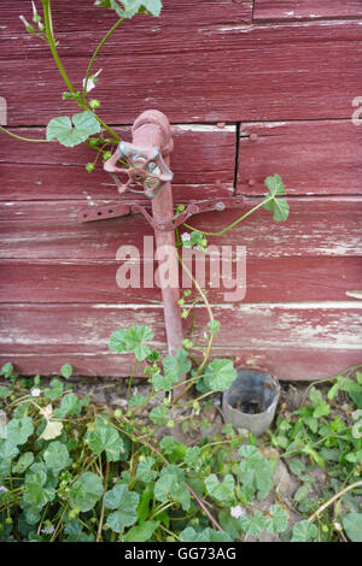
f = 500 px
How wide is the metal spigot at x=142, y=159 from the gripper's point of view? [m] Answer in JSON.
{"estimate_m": 0.073}
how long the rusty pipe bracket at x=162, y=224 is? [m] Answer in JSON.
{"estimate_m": 0.259}
